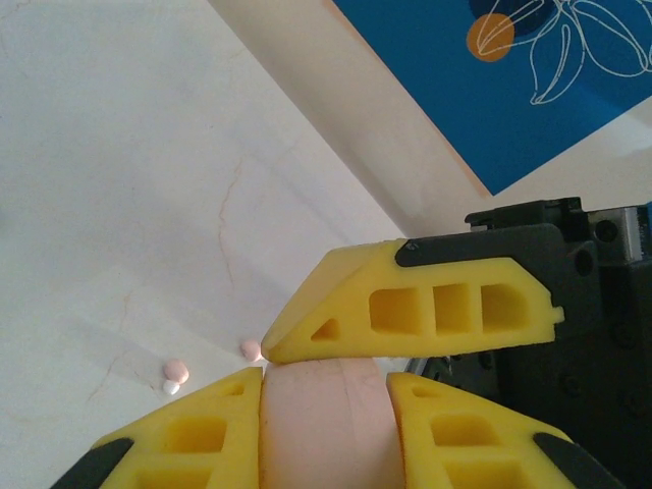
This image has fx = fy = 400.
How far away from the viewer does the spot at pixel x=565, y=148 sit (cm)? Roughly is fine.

about 56 cm

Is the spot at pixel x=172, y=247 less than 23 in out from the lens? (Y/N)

Y

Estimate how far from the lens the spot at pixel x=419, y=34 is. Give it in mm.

about 586 mm

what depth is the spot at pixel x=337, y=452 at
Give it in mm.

about 68 mm

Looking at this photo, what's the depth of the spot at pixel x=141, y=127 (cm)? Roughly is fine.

about 43 cm

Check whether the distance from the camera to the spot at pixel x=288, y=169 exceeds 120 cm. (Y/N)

N

